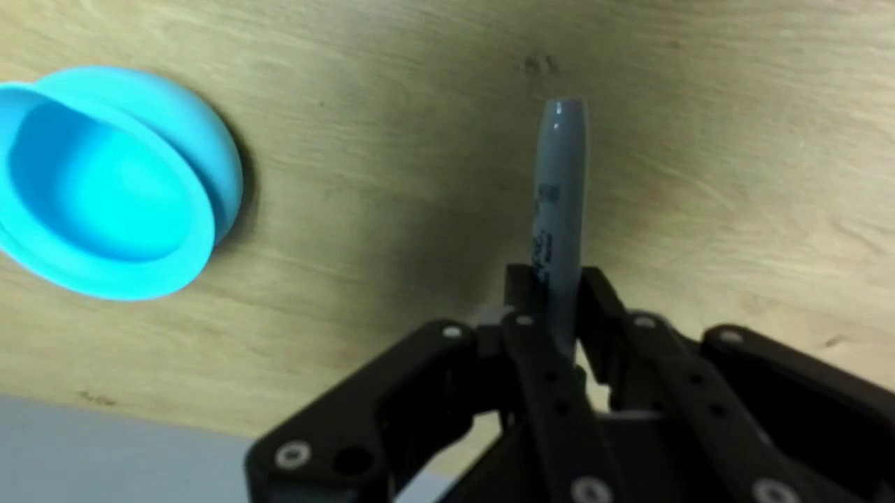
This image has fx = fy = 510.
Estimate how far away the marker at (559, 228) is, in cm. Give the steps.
True size ≈ 1.5 cm
Opposite edges: (533, 227), (582, 229)
Size in the image = √((582 − 533)² + (229 − 227)²) = 49 px
Distance from the camera = focal length × true size / size in the image = 510 × 1.5 / 49 = 15.6 cm
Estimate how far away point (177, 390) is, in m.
0.378
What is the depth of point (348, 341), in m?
0.363
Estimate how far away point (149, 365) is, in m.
0.365
